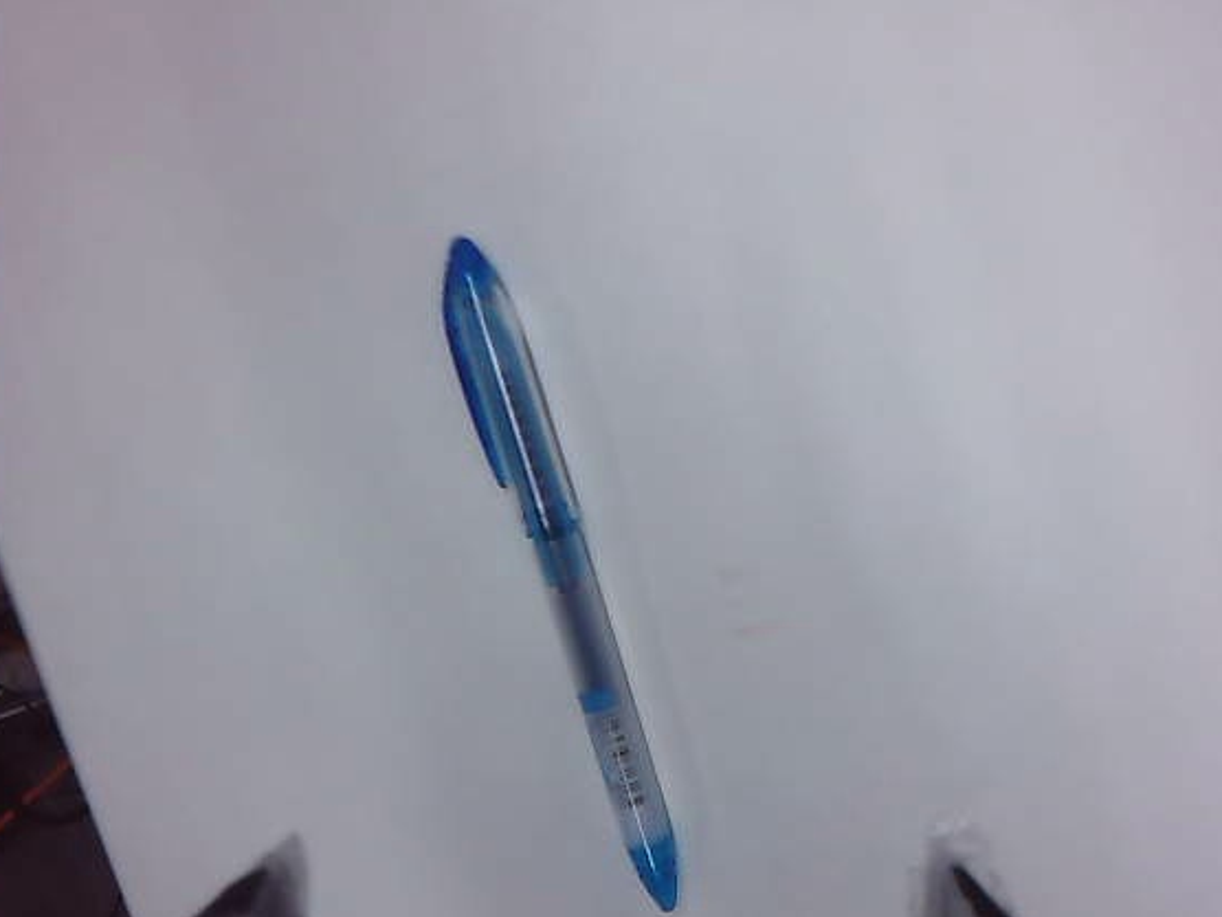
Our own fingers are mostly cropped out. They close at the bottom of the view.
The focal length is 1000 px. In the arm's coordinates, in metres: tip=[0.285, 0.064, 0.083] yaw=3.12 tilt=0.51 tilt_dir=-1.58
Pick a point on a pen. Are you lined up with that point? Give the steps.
Pen: at (561, 566)
Spot straight below the gripper: (659, 624)
Gap right in the picture ≈ -0.022 m
Gap up in the picture ≈ 0.014 m
Picture right, in the arm's axes = (cos(yaw), sin(yaw)) = (cos(3.12), sin(3.12)) = (-1.000, 0.022)
Picture up, in the arm's axes = (-sin(yaw), cos(yaw)) = (-0.022, -1.000)
Move = gap right · picture right + gap up · picture up = -0.022 · (-1.000, 0.022) + 0.014 · (-0.022, -1.000) = (0.022, -0.014) m
Target = tip + move = (0.285, 0.064) + (0.022, -0.014) = (0.307, 0.050) m
Length of the move = √(0.022² + (-0.014)²) = 0.026 m
Lined up (within 0.02 m)? 0.026 ≥ 0.02, so no
